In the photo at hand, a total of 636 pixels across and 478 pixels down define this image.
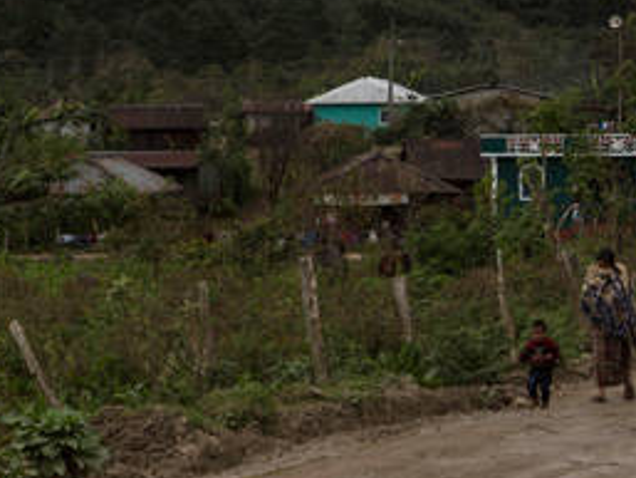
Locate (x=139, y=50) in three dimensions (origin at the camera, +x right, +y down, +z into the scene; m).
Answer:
(-10.92, -11.53, 79.04)

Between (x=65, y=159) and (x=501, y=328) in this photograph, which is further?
(x=65, y=159)

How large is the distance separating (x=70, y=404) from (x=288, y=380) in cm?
234

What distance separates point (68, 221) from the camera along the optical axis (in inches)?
1444

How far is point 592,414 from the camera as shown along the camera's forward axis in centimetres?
1244

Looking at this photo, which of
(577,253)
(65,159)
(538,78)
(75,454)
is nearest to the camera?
(75,454)

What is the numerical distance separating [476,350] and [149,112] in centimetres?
4780

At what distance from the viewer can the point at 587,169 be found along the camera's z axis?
2818cm

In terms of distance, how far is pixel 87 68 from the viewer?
76.7 m

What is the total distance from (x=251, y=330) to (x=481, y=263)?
8.01 metres

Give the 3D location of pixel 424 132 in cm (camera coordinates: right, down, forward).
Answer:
(476, -479, 5857)

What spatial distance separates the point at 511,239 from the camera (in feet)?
70.0

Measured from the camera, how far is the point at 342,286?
56.4ft

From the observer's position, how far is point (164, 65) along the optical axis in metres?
79.0

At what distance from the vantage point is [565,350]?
1559cm

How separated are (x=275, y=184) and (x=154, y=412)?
2036 centimetres

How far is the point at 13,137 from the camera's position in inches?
939

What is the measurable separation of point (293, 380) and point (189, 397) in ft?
4.50

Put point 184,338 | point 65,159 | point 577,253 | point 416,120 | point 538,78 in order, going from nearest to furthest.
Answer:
point 184,338 → point 577,253 → point 65,159 → point 416,120 → point 538,78

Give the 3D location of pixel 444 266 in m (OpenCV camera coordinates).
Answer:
(2.02, 0.43, 21.09)

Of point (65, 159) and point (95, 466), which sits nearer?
point (95, 466)

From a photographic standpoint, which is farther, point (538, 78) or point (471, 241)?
point (538, 78)

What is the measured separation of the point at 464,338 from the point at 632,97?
51.1 feet
